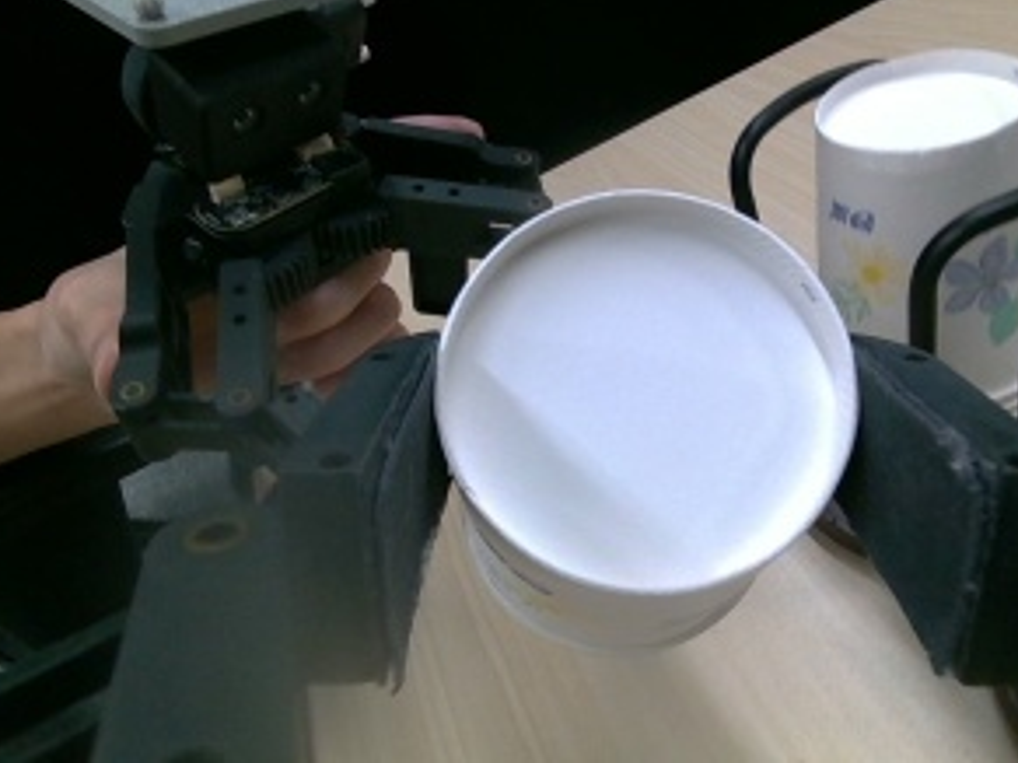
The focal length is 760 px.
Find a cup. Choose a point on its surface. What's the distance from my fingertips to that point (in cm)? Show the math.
Where the fingertips would meet: pixel (632, 386), depth ≈ 11.2 cm
Cup: pixel (648, 379), depth ≈ 9.0 cm
Ahead = object depth − fingertip depth = 9.0 − 11.2 = -2.2 cm
Right of the fingertips ≈ 0.0 cm
Down from the fingertips ≈ -0.2 cm
Distance = √(ahead² + right² + down²) = √((-2.2)² + 0.0² + (-0.2)²) = 2.2 cm
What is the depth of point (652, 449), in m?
0.087
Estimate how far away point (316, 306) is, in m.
0.218
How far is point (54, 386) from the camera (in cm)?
31.6
